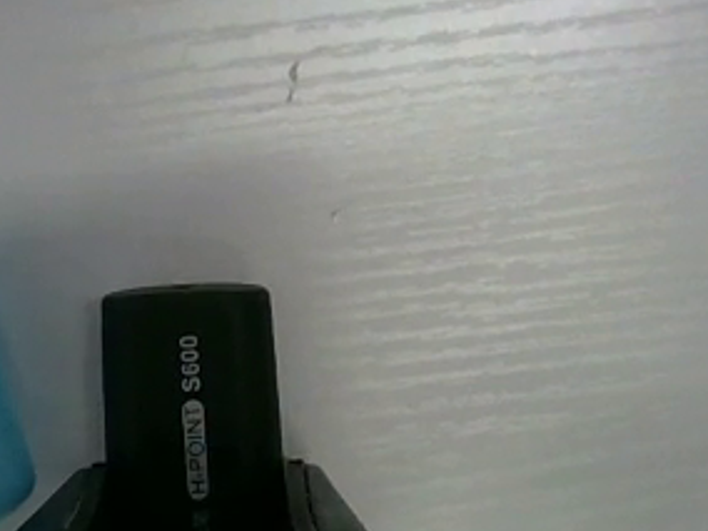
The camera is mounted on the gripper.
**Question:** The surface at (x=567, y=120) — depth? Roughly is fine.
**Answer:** Its depth is about 152mm.

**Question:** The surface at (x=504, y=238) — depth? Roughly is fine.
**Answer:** Roughly 152mm.

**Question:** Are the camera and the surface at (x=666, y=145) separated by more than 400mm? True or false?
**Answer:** False

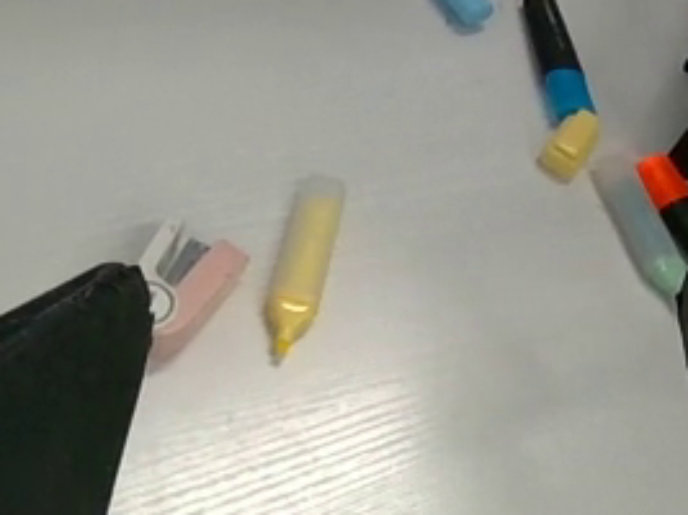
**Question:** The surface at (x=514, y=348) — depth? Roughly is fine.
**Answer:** Its depth is about 504mm.

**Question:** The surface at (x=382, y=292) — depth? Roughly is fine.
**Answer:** Roughly 503mm.

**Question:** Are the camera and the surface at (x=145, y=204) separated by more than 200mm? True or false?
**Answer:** True

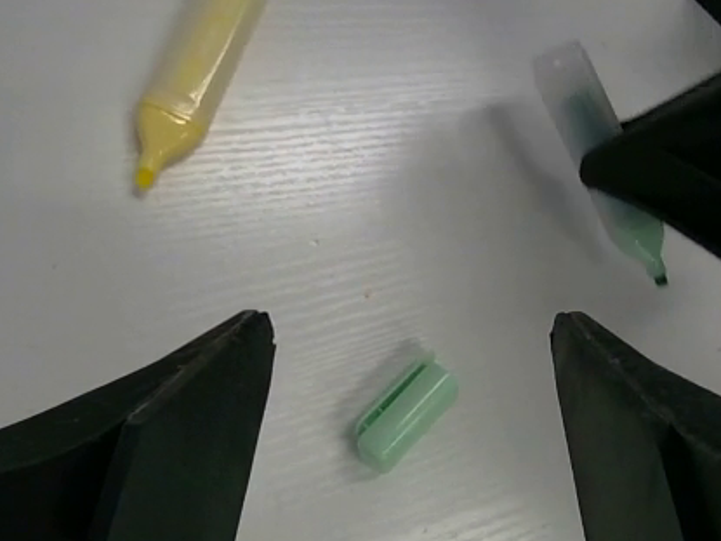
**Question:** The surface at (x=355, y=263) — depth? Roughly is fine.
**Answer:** Its depth is about 254mm.

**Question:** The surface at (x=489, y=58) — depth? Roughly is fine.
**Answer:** Roughly 286mm.

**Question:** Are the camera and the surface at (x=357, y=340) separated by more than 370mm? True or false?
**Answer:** False

